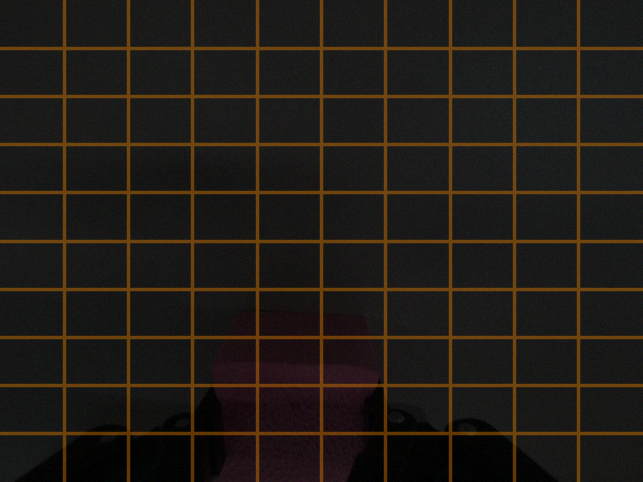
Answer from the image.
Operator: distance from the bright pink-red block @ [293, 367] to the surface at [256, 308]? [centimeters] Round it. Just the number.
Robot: 6
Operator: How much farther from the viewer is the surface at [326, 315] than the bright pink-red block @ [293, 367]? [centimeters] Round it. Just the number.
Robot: 5
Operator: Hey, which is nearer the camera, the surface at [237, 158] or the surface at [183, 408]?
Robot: surface at [237, 158]
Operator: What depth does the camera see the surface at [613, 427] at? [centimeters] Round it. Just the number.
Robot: 19
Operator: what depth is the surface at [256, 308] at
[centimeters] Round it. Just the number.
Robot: 18
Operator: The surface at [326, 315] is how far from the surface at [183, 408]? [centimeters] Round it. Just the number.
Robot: 9
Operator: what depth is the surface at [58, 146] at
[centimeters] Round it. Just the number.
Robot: 17
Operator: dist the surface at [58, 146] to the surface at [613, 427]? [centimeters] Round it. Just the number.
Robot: 29
